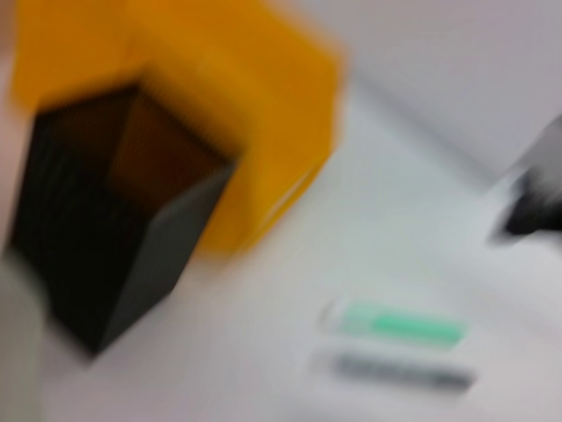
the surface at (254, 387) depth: 32.8cm
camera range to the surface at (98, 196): 25.1cm
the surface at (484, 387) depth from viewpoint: 42.7cm
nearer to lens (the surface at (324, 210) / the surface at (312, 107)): The surface at (312, 107)
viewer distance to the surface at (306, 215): 49.8cm
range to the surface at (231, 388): 32.0cm
